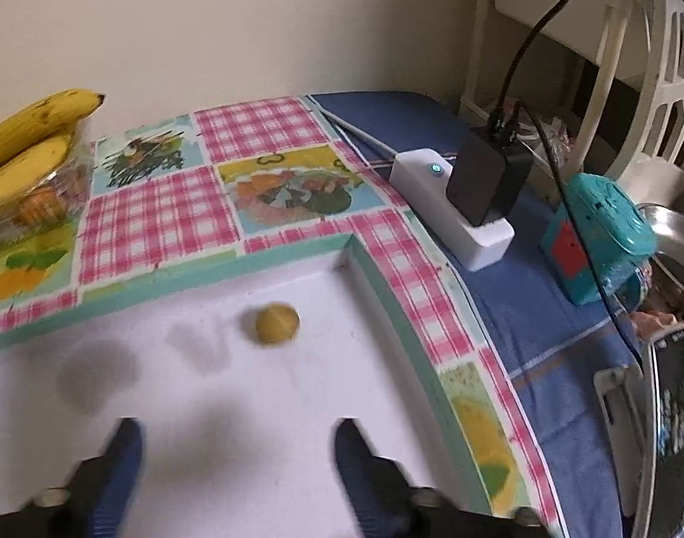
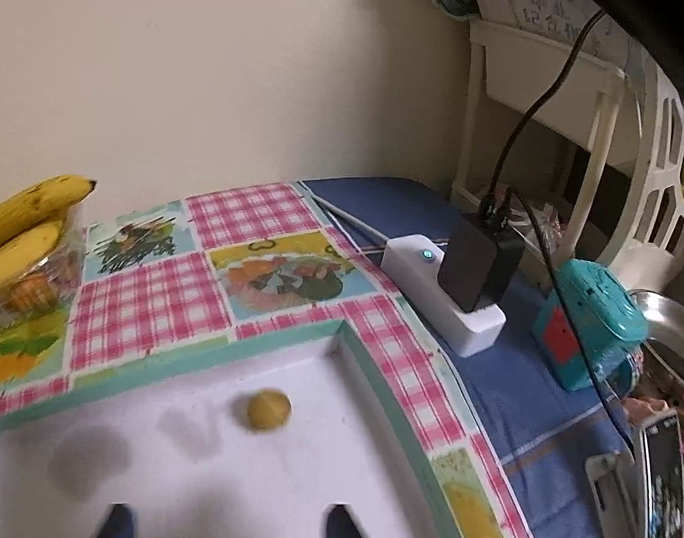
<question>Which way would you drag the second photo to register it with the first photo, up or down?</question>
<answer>up</answer>
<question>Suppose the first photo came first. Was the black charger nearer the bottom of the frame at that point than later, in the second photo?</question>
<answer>no</answer>
